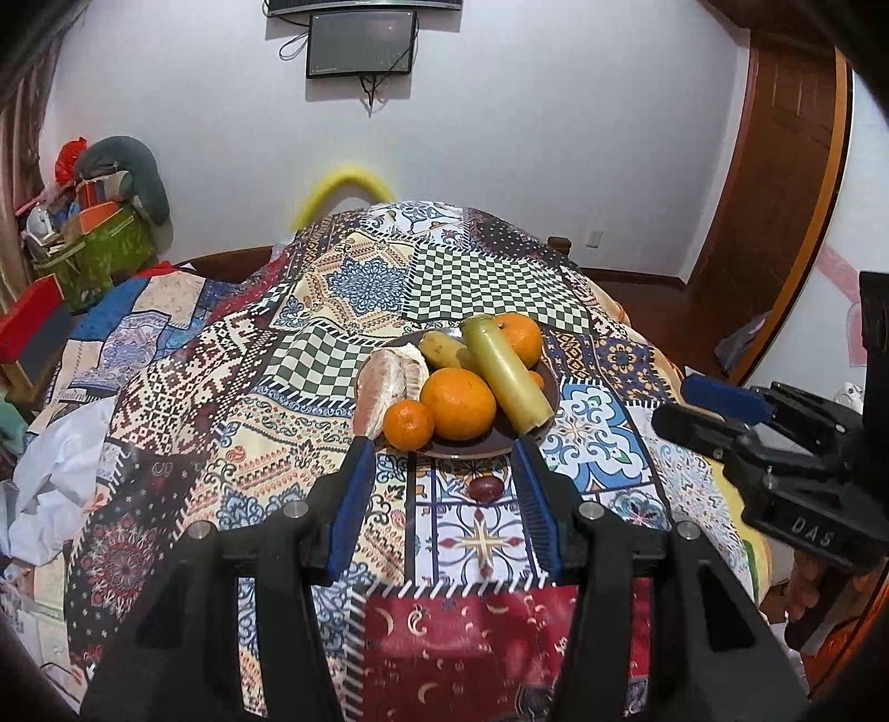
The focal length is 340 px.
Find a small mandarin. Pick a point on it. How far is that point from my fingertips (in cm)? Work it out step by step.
Where the fingertips would meet: at (445, 447), depth ~ 13.1 cm
Small mandarin: at (408, 424), depth ~ 23.5 cm
Ahead = object depth - fingertip depth = 23.5 - 13.1 = 10.4 cm
Right of the fingertips ~ -2.6 cm
Down from the fingertips ~ 1.1 cm
Distance = sqrt(ahead**2 + right**2 + down**2) = sqrt(10.4**2 + (-2.6)**2 + 1.1**2) = 10.8 cm
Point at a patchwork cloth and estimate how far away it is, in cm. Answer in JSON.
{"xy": [279, 389], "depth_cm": 28.5}
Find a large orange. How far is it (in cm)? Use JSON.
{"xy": [458, 403], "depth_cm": 25.4}
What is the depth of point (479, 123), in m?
1.17
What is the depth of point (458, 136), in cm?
120.3
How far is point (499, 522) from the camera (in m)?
0.23
